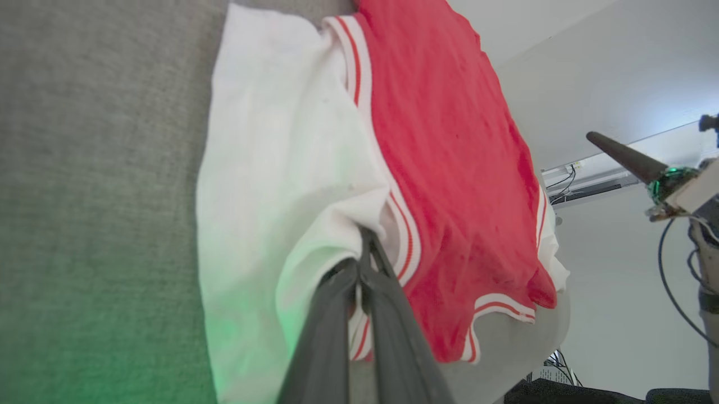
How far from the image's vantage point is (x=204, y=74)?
0.095m

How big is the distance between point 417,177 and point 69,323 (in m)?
0.144

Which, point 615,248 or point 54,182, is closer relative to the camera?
point 54,182

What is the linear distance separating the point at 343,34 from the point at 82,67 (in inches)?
3.89

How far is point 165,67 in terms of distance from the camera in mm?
88

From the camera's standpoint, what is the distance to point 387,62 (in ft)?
0.523

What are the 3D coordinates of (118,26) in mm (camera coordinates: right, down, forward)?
(-73, -51, 81)

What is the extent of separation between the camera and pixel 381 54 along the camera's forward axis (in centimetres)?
15.6

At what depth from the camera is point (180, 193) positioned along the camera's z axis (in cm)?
8.5

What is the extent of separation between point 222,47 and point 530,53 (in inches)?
31.05

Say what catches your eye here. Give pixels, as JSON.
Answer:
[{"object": "white panel", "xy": [281, 185]}]

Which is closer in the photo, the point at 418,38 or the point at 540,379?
the point at 418,38

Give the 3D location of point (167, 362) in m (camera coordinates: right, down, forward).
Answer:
(-0.055, 0.049, 0.079)

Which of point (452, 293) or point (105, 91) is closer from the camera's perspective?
point (105, 91)

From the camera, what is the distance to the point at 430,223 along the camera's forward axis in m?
0.150

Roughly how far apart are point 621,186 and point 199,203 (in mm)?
1670

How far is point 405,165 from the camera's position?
0.498 ft

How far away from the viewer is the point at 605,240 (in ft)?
3.815
